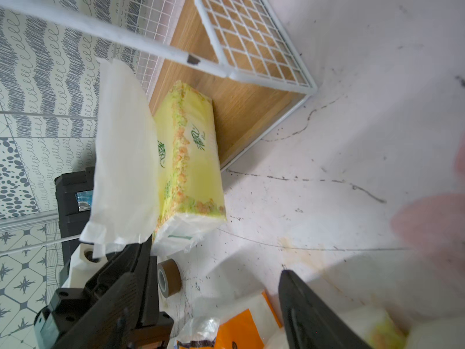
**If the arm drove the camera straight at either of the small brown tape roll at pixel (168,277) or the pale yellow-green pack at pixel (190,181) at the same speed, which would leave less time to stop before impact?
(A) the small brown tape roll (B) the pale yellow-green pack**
(B) the pale yellow-green pack

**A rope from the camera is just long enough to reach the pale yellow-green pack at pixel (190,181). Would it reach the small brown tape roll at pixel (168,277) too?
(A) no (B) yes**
(A) no

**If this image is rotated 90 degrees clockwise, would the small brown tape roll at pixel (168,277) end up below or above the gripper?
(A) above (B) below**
(A) above

